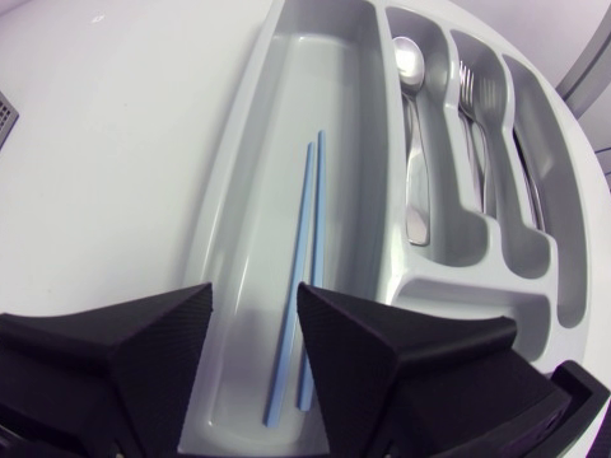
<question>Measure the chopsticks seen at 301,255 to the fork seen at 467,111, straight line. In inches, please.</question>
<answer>The distance is about 8.2 inches.</answer>
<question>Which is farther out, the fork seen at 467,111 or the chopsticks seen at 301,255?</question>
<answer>Farther: the fork</answer>
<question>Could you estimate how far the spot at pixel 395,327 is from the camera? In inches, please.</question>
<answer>I'd estimate 2.8 inches.</answer>
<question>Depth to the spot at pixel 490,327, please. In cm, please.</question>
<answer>5.8 centimetres or so.</answer>
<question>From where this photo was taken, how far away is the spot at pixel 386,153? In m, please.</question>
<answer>Around 0.143 metres.</answer>
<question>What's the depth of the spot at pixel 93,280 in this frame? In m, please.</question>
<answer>Around 0.145 metres.</answer>
